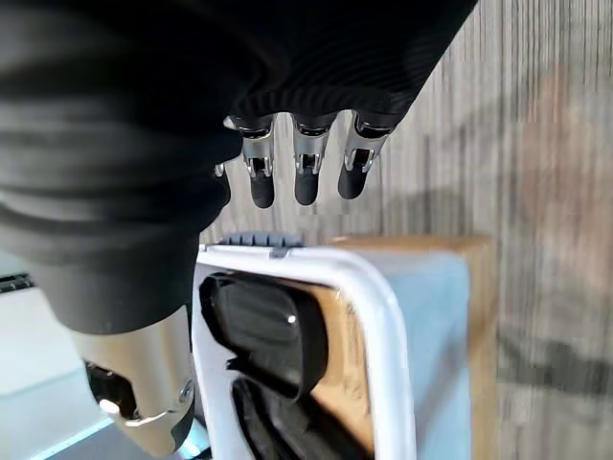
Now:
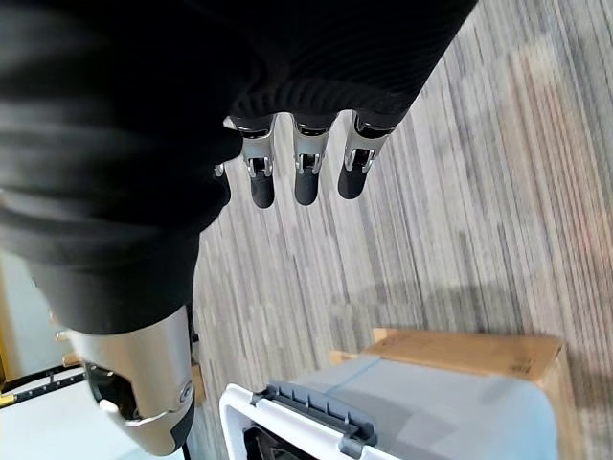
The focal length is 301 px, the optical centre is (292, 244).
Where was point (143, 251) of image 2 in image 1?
on the gripper
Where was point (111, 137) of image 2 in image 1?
on the gripper
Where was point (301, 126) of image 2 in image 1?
on the gripper
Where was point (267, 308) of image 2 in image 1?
[244, 222]
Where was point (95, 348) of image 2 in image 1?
on the gripper
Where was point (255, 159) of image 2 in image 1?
on the gripper
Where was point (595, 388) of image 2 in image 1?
[513, 278]
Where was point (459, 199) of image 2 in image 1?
[428, 105]
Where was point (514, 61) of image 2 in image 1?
out of view
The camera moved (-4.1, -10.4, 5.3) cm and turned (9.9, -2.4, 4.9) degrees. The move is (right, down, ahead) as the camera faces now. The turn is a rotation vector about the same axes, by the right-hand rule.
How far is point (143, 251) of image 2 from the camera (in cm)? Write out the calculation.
Match in image 1: it moves with the camera, so can't triangulate
Depth by eye: about 5.9 cm
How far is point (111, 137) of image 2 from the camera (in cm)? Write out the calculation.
Match in image 1: it moves with the camera, so can't triangulate
Depth by eye: about 4.8 cm
